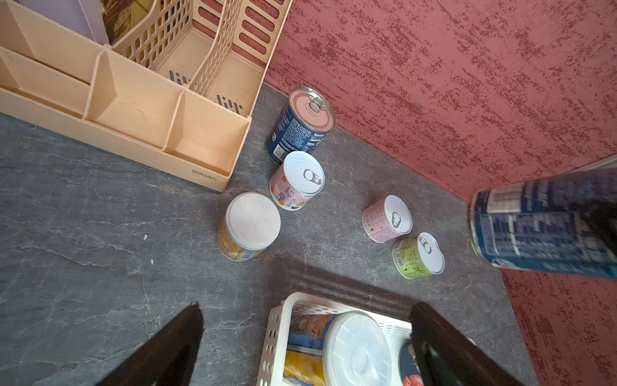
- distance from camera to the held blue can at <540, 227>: 18.1 cm.
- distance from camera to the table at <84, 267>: 22.3 cm.
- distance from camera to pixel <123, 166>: 27.9 cm.
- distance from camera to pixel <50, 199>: 23.3 cm.
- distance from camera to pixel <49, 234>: 22.1 cm.
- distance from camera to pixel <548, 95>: 46.2 cm.
